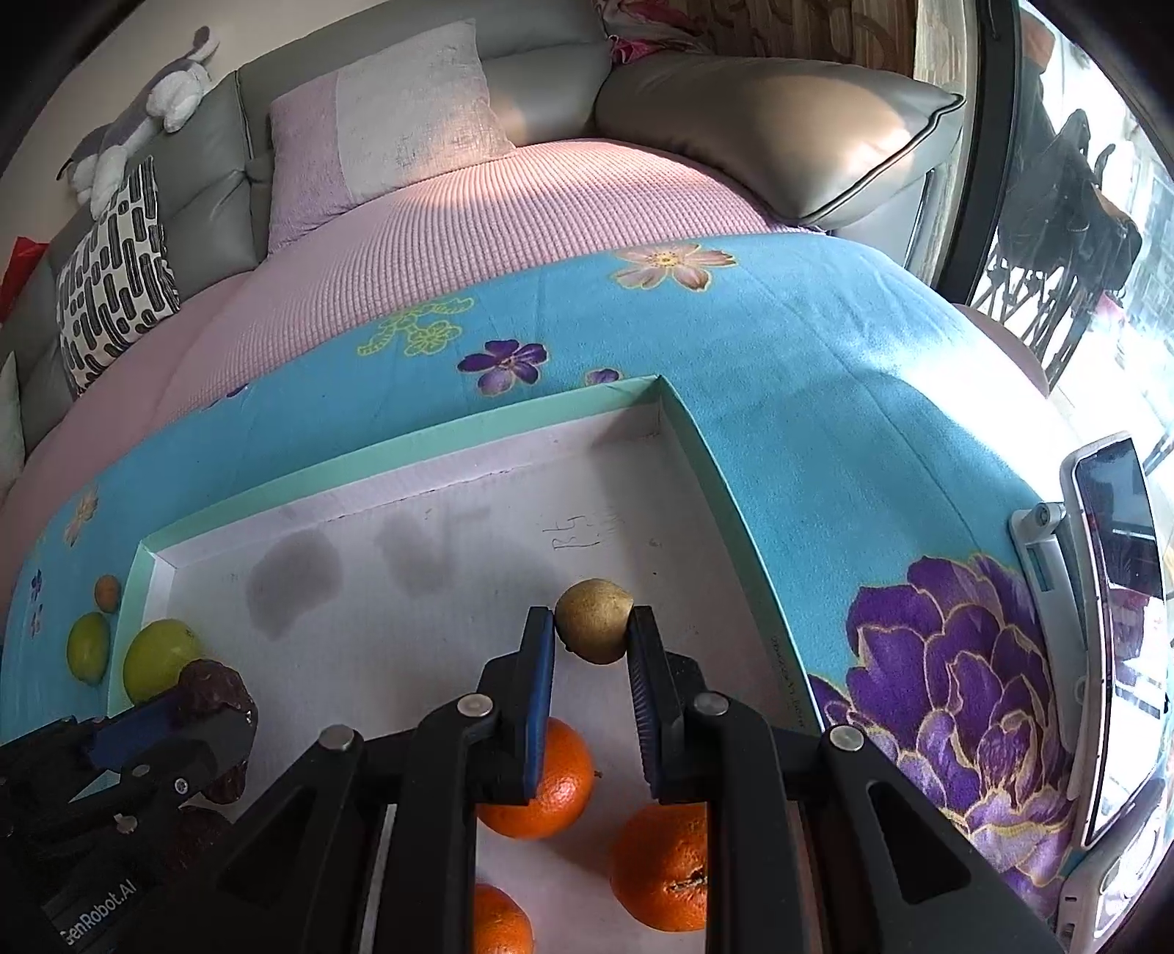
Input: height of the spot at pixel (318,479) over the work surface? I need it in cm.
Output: about 2.2 centimetres
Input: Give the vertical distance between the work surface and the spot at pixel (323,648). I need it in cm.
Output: about 0.0 centimetres
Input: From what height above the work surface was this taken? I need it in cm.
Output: about 13.9 centimetres
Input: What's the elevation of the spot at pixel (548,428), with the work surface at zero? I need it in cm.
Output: about 1.5 centimetres
